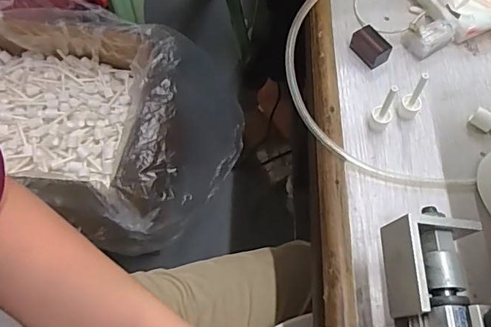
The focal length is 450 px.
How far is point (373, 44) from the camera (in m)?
0.462
